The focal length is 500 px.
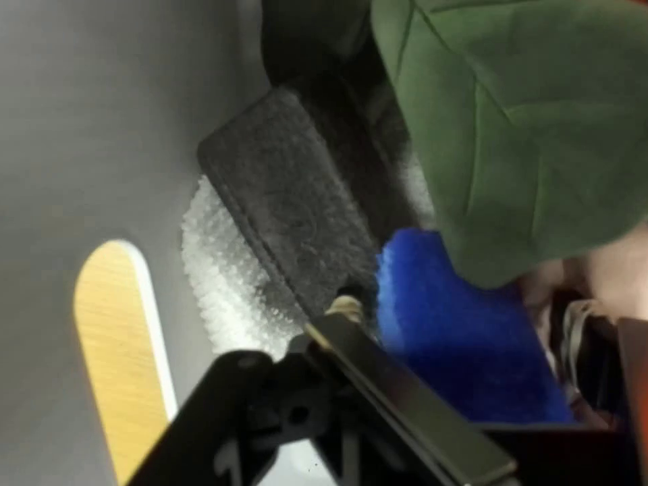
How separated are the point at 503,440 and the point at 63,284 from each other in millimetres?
107

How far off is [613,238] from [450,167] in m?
0.034

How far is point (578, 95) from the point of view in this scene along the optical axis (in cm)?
8.6

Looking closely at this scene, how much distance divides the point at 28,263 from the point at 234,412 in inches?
2.38

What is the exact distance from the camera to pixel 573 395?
5.44 inches

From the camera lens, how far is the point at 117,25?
0.140 meters

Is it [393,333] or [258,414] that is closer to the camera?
[258,414]

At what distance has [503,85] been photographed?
0.090m

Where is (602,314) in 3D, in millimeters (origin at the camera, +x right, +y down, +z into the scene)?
(82, 21, 140)

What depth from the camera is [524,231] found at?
0.094m

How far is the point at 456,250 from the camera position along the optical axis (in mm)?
102

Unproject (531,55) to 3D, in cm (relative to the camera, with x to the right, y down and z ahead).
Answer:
(3.8, -3.4, 8.7)

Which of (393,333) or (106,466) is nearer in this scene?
(393,333)

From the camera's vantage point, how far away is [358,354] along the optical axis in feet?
0.374

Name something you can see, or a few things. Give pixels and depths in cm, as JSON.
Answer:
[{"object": "dark grey block", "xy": [298, 189], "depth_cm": 14.3}]

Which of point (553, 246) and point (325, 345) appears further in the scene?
point (325, 345)

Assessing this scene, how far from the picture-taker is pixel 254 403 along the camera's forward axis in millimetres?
98

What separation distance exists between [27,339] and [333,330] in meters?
0.069
